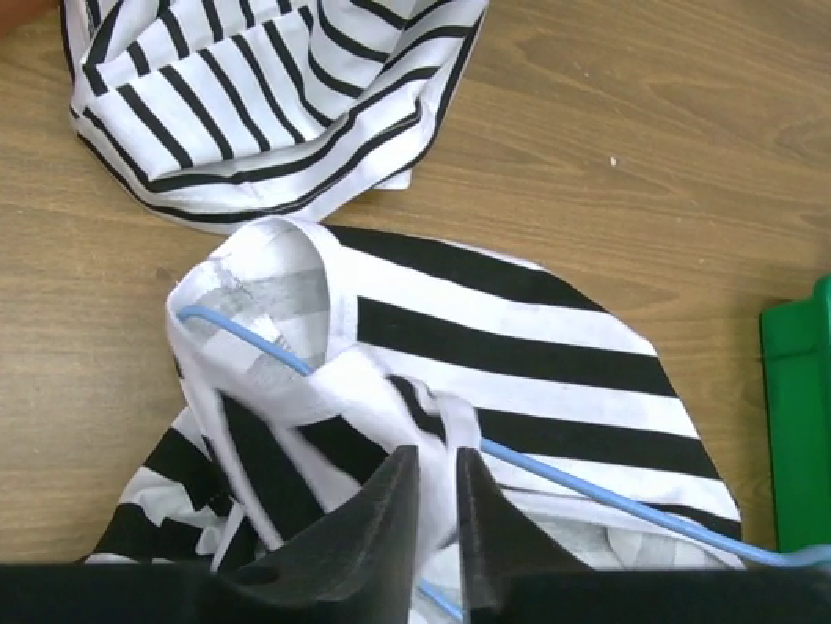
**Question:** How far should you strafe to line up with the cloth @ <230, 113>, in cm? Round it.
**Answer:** The lateral shift required before the jaws line up with the cloth @ <230, 113> is 9cm to the left.

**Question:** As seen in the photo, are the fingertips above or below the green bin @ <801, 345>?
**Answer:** In the photo, the fingertips are below the green bin @ <801, 345>.

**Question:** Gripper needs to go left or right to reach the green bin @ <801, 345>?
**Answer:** In this image, the green bin @ <801, 345> sits on the gripper's right.

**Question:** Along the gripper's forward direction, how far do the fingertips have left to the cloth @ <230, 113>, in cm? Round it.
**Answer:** Along the tool axis, the cloth @ <230, 113> sits beyond the tool tip by 17cm.

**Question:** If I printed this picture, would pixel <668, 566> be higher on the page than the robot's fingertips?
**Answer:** No.

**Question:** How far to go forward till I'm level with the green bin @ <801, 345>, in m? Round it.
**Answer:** The along-axis distance from the fingertips to the green bin @ <801, 345> works out to 0.21m.

